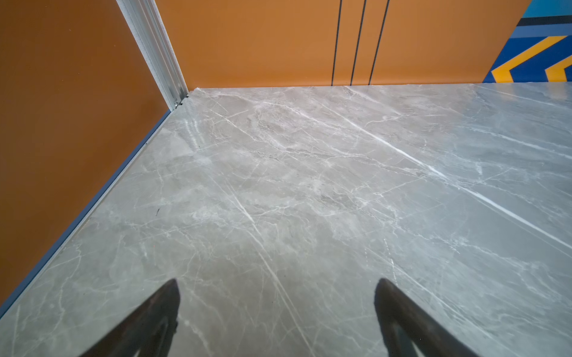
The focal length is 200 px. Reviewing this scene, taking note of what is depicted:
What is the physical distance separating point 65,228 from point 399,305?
0.384 meters

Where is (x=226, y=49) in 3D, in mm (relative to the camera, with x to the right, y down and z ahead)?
(-120, -241, 399)

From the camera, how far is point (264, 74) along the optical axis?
0.425m

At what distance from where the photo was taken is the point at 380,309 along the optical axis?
0.094 metres

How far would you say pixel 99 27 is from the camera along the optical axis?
0.294 meters

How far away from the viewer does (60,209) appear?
0.256m

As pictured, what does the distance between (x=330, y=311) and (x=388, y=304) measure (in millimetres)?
81

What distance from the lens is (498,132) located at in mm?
277

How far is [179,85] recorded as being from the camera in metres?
0.446

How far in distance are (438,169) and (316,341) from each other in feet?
0.713

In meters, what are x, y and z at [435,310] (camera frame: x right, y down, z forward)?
(0.110, 0.091, 0.152)

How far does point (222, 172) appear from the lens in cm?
26.0

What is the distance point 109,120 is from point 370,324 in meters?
0.426

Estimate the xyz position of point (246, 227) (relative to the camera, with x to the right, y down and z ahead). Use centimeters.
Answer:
(-4.1, 4.7, 20.5)

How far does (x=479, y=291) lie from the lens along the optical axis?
159mm

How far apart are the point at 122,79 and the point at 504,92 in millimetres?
640

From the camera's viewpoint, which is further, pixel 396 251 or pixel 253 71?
pixel 253 71

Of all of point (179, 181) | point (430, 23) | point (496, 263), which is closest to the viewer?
point (496, 263)

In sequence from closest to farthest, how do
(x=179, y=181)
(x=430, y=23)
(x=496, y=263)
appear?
1. (x=496, y=263)
2. (x=179, y=181)
3. (x=430, y=23)

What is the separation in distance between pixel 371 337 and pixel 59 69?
1.423ft

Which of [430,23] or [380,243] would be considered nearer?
[380,243]

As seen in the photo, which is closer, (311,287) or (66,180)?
(311,287)

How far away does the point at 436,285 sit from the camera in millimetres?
163
